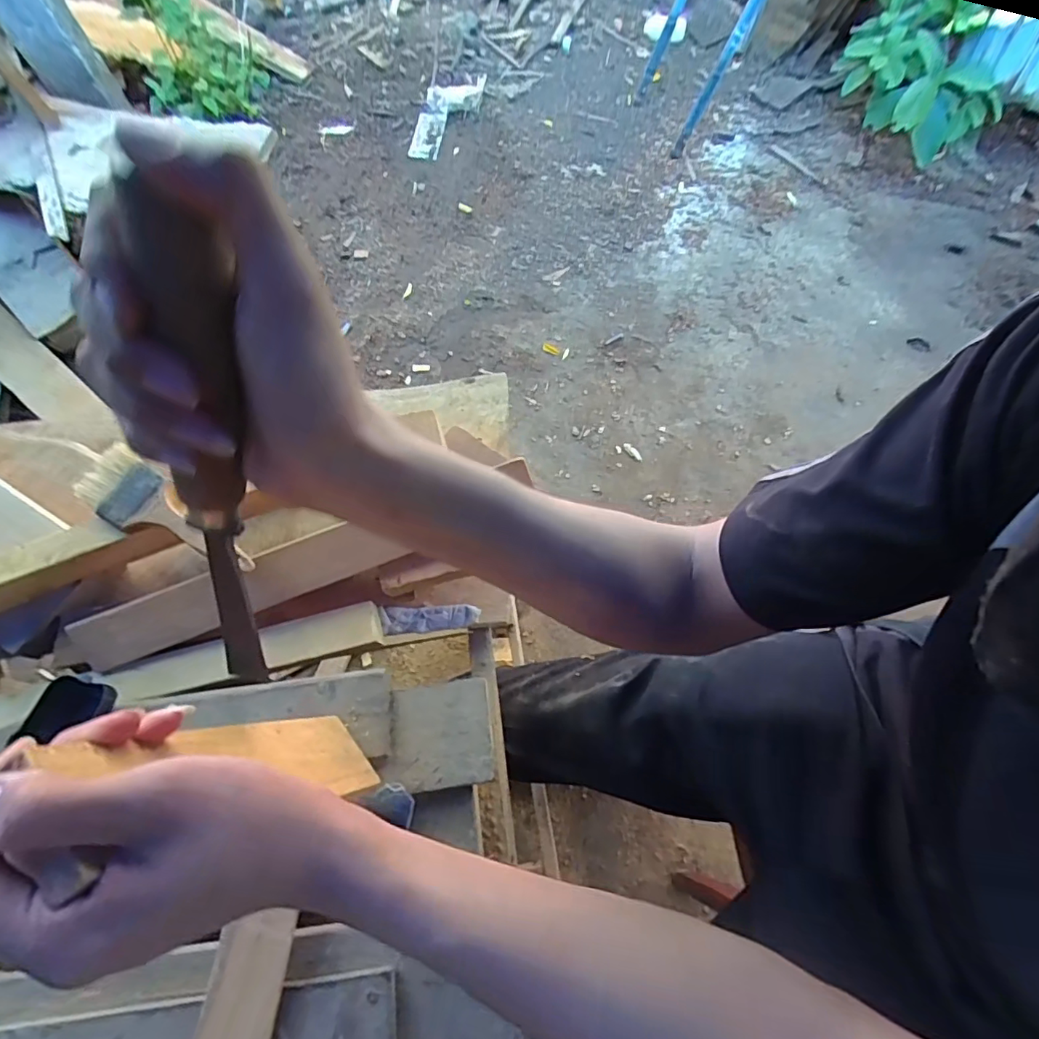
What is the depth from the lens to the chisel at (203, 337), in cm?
23.5
